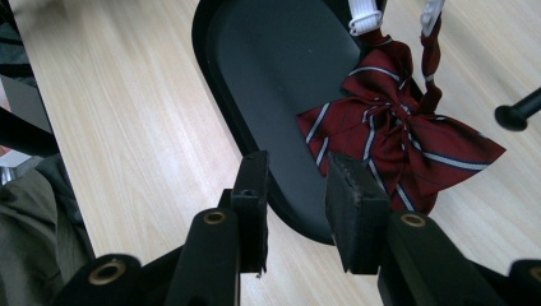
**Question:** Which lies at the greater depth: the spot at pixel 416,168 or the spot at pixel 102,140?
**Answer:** the spot at pixel 102,140

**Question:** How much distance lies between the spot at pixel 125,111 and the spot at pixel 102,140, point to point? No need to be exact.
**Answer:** 42mm

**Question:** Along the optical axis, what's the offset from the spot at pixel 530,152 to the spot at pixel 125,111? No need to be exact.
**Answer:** 88mm

